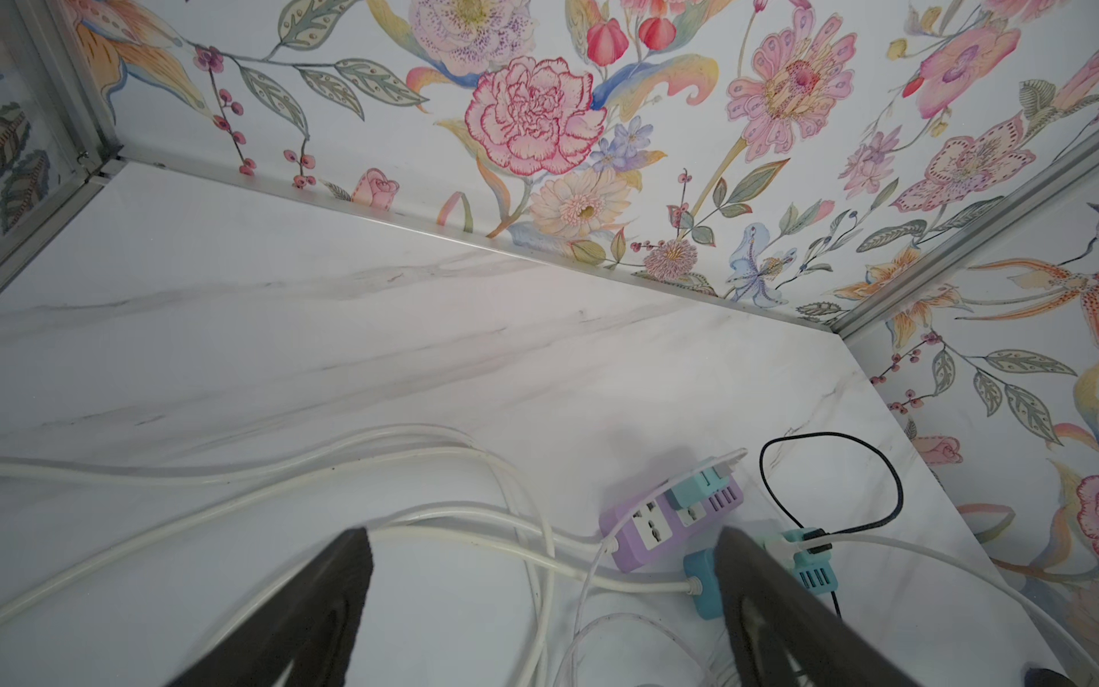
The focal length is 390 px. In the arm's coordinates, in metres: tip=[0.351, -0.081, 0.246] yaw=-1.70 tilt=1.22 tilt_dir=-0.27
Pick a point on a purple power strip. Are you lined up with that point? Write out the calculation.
Purple power strip: at (655, 529)
Where the gripper would land if lowered vertically: (415, 645)
Offset right in the picture ≈ 0.184 m
Offset up in the picture ≈ 0.079 m
Picture right, in the arm's axes = (cos(yaw), sin(yaw)) = (cos(-1.70), sin(-1.70)) = (-0.129, -0.992)
Picture up, in the arm's axes = (-sin(yaw), cos(yaw)) = (0.992, -0.129)
Move = offset right × picture right + offset up × picture up = 0.184 × (-0.129, -0.992) + 0.079 × (0.992, -0.129) = (0.055, -0.193) m
Target = tip + move = (0.351, -0.081) + (0.055, -0.193) = (0.406, -0.274) m
Distance to move = √(0.055² + (-0.193)²) = 0.201 m
Lined up (within 0.02 m)? 0.201 ≥ 0.02, so no
